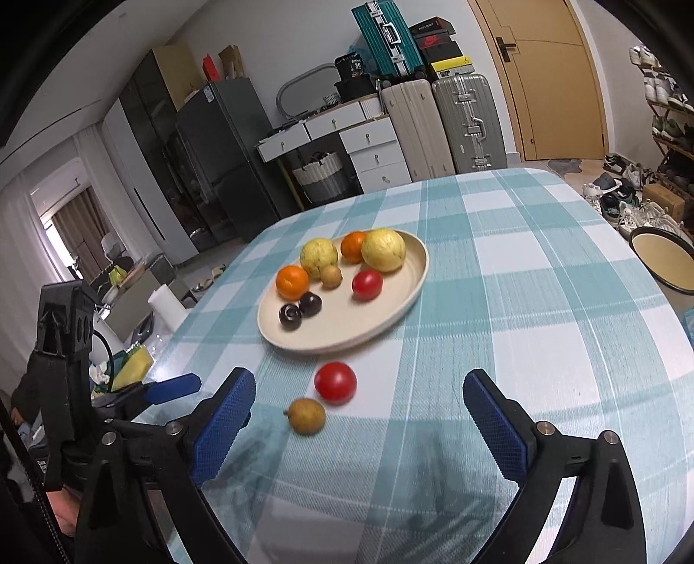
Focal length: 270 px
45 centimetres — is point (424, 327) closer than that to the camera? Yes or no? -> Yes.
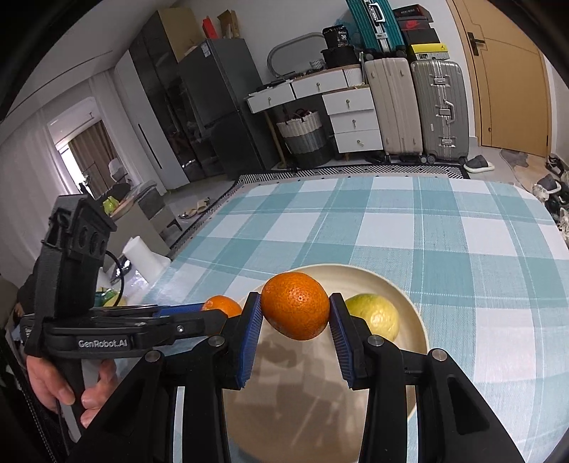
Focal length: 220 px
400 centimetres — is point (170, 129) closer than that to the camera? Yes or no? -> Yes.
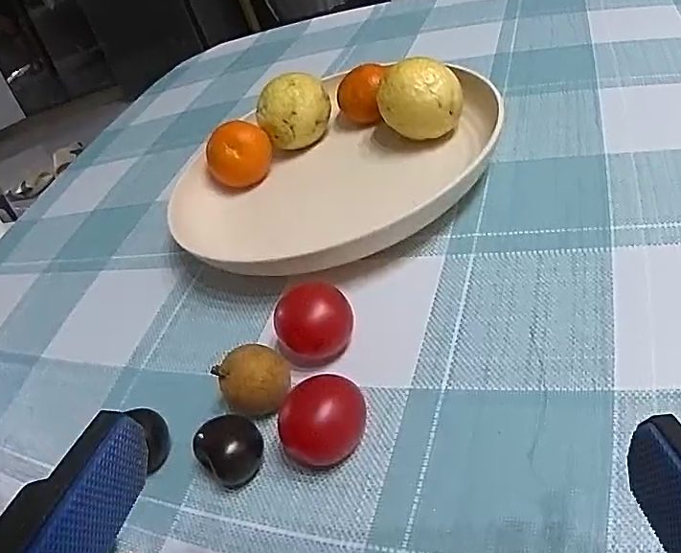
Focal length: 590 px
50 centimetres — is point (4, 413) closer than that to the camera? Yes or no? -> Yes.
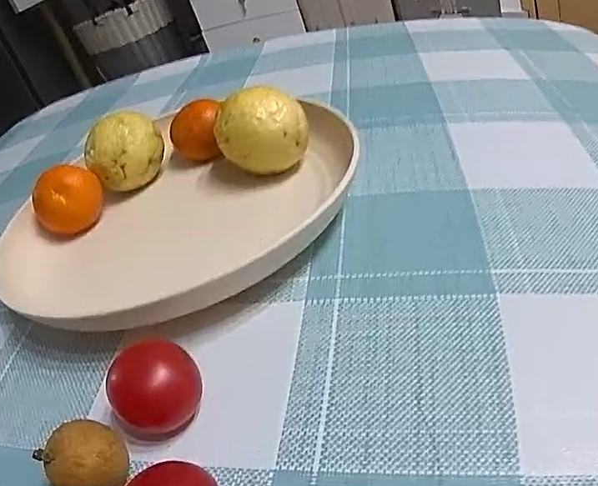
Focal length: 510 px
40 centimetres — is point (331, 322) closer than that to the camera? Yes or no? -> Yes.
